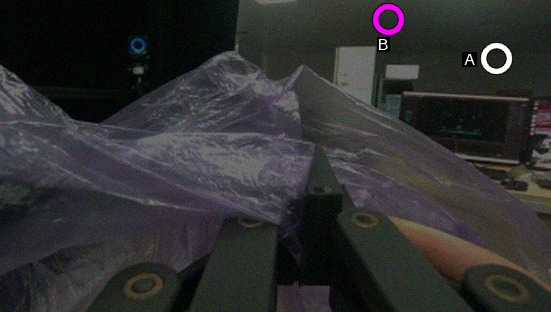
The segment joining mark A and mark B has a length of 4 feet.
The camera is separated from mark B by 14 feet.
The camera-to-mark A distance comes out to 13 feet.
